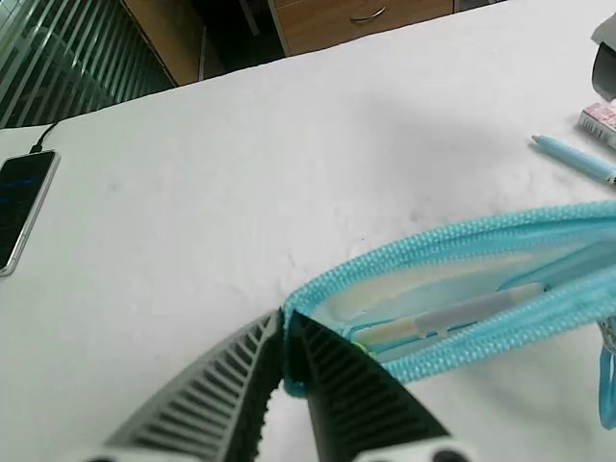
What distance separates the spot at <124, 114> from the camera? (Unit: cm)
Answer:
55.1
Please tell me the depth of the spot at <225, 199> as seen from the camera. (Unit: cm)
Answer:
43.6
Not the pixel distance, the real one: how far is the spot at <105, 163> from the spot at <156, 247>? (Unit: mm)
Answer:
156
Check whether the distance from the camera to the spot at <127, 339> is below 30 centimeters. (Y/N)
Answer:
N
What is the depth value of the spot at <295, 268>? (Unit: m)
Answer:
0.372
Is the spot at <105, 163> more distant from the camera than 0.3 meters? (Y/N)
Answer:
Y
